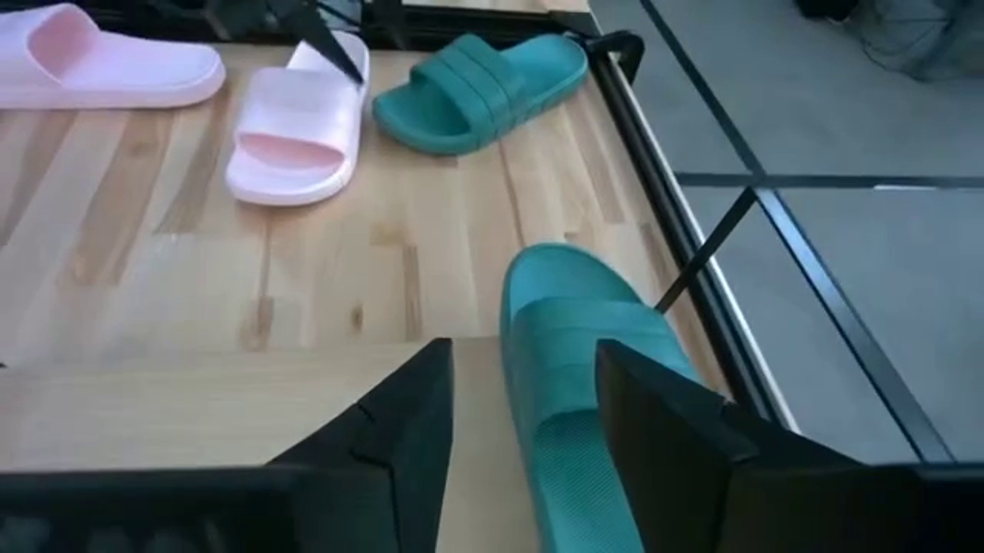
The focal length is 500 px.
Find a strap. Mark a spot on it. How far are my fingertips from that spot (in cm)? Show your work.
Where the fingertips would meet: at (537, 359), depth ≈ 10.9 cm
Strap: at (302, 105), depth ≈ 42.5 cm
Forward = object depth − fingertip depth = 42.5 − 10.9 = 31.6 cm
Right of the fingertips ≈ -16.9 cm
Down from the fingertips ≈ -16.2 cm
Total distance = √(forward² + right² + down²) = √(31.6² + (-16.9)² + (-16.2)²) = 39.3 cm
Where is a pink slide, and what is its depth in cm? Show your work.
Pixel: (295, 155)
Opposite edges: (243, 109), (358, 126)
Span in the image = √((358 − 243)² + (126 − 109)²) = 116 px
Physical span ≈ 9.4 cm
Distance = focal length × physical span / span in the image = 500 × 9.4 / 116 = 40.5 cm
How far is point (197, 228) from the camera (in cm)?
40.3
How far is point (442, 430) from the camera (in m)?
0.091
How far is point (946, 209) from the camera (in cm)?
187.8
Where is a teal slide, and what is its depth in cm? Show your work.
Pixel: (480, 89)
Opposite edges: (453, 41), (507, 131)
Span in the image = √((507 − 453)² + (131 − 41)²) = 105 px
Physical span ≈ 10.5 cm
Distance = focal length × physical span / span in the image = 500 × 10.5 / 105 = 50.0 cm
